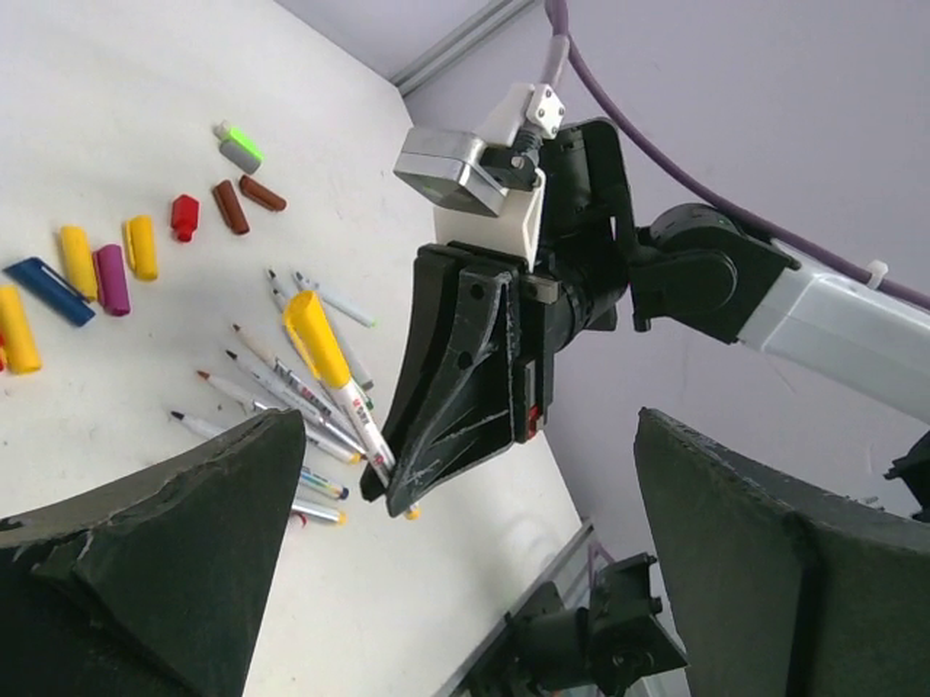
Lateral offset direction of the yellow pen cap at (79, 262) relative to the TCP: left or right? left
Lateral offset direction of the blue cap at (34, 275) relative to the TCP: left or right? left
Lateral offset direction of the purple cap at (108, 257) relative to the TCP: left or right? left
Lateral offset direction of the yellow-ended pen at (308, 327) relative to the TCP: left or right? left
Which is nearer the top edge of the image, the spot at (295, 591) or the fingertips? the fingertips
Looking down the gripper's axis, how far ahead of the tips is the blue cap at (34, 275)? about 12.2 centimetres
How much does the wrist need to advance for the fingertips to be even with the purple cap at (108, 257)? about 15.9 centimetres
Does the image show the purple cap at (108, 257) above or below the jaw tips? above
